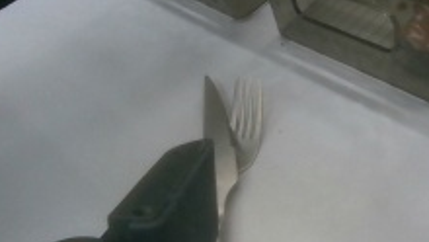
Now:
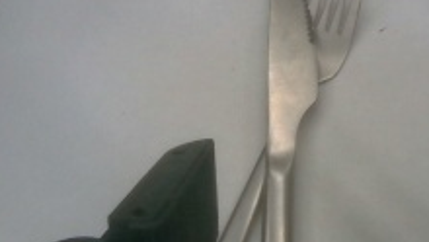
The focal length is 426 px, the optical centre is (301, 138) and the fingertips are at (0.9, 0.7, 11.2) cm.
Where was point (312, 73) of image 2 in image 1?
[234, 165]
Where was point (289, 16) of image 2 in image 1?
[217, 131]
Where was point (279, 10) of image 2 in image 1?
[209, 129]
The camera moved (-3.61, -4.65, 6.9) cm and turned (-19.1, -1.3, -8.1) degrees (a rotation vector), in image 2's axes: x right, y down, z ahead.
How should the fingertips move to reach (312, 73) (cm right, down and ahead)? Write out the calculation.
Same point in image 1: (234, 165)
Lens distortion: small
With the camera's turn undone = (234, 165) rotated by (19.1, 1.3, 8.1) degrees = (249, 11)
Parallax in x = 249 − 312 = -63 px
Pixels from centre = 249 − 301 = -52 px
Depth = (focal length × move right − pixels from centre × move ahead) / parallax = (426 × (-3.61) − (-52) × 6.9) / (-63) = (-1537.86 − (-358.8)) / (-63) = -1179.06 / (-63) = 18.7 cm
Right of the camera = (x − centre x) × depth / focal length = (312 − 301) × 18.7 / 426 = 0.5 cm
Down from the camera = (y − centre y) × depth / focal length = (73 − 138) × 18.7 / 426 = -2.9 cm
From the fingertips = (right, down, depth) − fingertips = (0.5, -2.9, 18.7) − (0.9, 0.7, 11.2) = (-0.4, -3.6, 7.5) cm
Between the fingers? no
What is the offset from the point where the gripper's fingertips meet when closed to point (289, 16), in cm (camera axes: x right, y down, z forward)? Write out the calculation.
Same point in image 1: (217, 131)
Lens distortion: small
With the camera's turn undone = (217, 131) rotated by (19.1, 1.3, 8.1) degrees = (234, -29)
Parallax in x = 234 − 289 = -55 px
Pixels from centre = 234 − 301 = -67 px
Depth = (focal length × move right − pixels from centre × move ahead) / parallax = (426 × (-3.61) − (-67) × 6.9) / (-55) = (-1537.86 − (-462.3)) / (-55) = -1075.56 / (-55) = 19.6 cm
Right of the camera = (x − centre x) × depth / focal length = (289 − 301) × 19.6 / 426 = -0.6 cm
Down from the camera = (y − centre y) × depth / focal length = (16 − 138) × 19.6 / 426 = -5.6 cm
From the fingertips = (right, down, depth) − fingertips = (-0.6, -5.6, 19.6) − (0.9, 0.7, 11.2) = (-1.5, -6.3, 8.4) cm
Between the fingers? no
